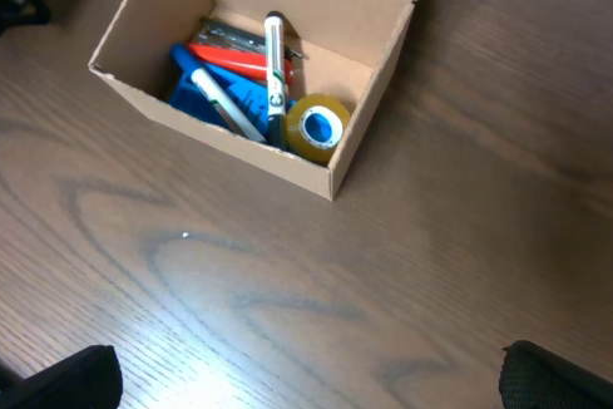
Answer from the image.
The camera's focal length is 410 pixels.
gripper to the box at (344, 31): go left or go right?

right

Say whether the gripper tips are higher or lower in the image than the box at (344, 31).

lower

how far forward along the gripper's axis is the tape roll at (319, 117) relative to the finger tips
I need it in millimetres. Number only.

270

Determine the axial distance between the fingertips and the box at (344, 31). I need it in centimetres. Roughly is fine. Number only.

31

